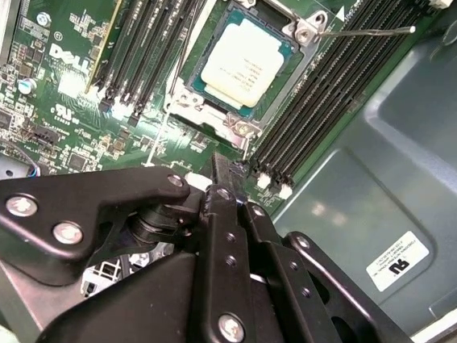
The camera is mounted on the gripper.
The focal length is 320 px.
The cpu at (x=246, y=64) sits 20.2 cm from the camera.
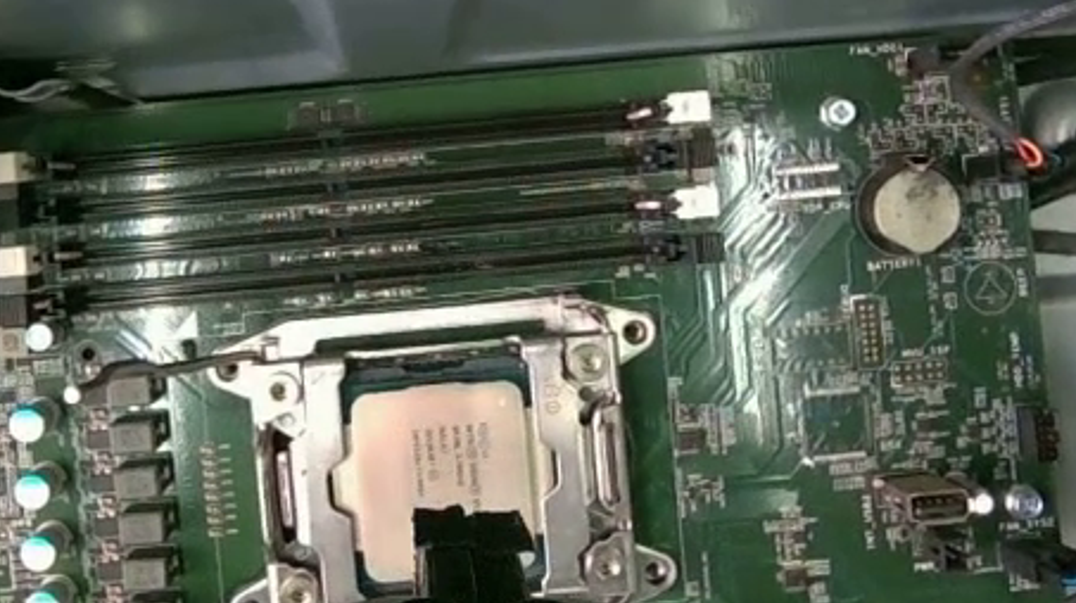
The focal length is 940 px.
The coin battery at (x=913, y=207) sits 21.3 cm from the camera.
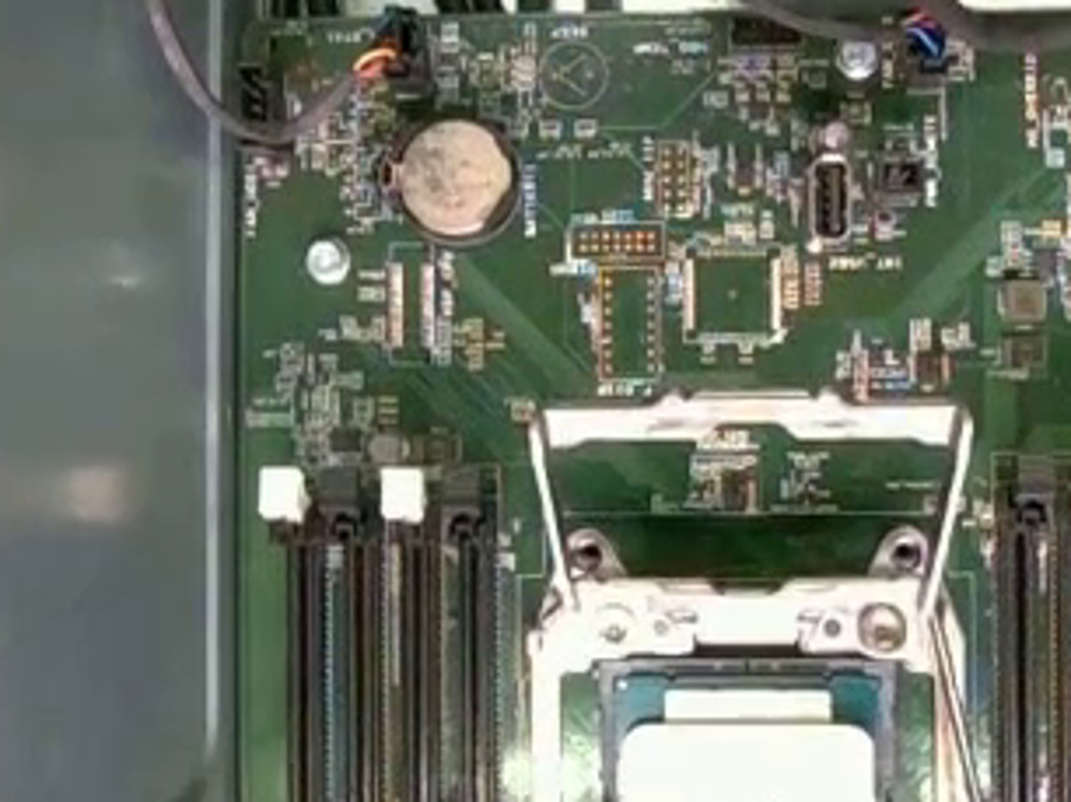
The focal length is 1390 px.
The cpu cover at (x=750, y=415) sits 24.3 cm from the camera.
